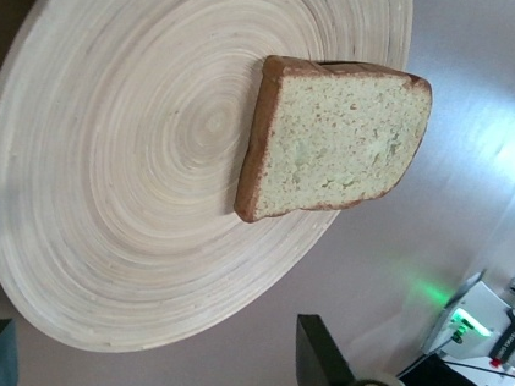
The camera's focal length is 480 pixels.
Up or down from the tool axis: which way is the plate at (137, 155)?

Up.

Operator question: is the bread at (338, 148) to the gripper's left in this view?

No.

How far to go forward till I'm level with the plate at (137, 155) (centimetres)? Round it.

11 cm.

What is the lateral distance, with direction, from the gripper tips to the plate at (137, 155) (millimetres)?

19 mm to the left.

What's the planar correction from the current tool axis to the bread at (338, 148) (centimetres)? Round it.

11 cm to the right, 5 cm up.

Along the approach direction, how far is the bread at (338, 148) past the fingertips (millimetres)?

172 mm.

